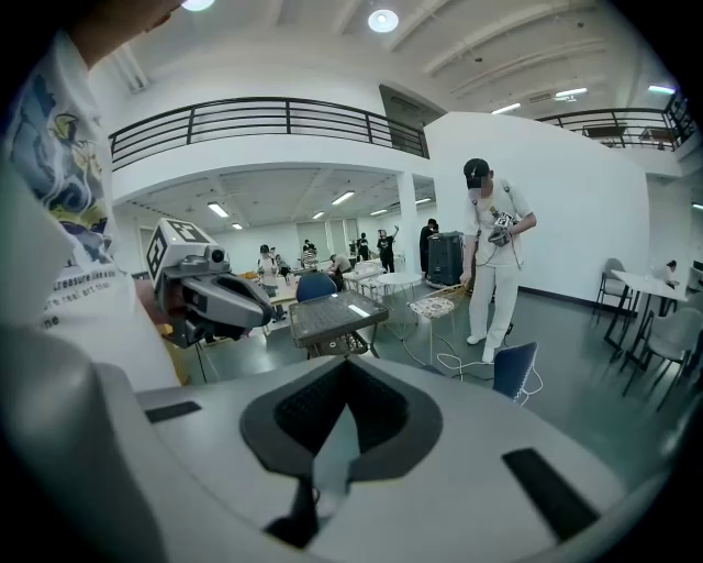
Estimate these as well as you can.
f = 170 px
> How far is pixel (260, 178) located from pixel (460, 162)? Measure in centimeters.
411.1
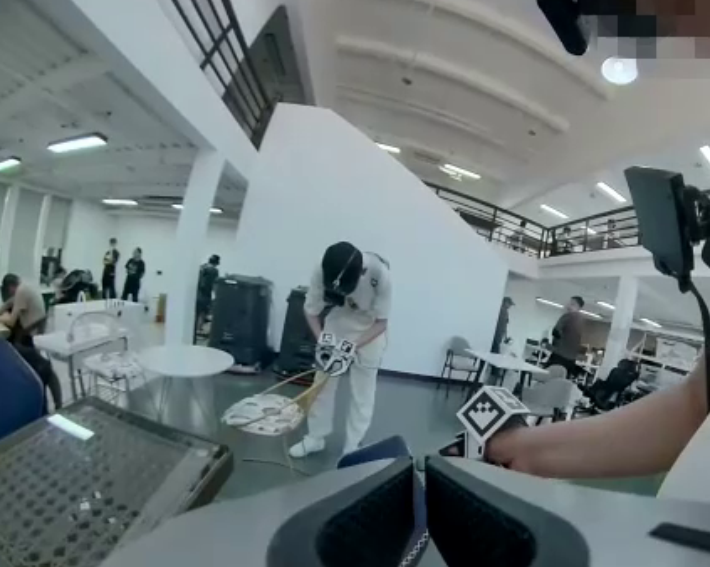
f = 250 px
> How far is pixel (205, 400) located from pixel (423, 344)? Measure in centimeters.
286.9
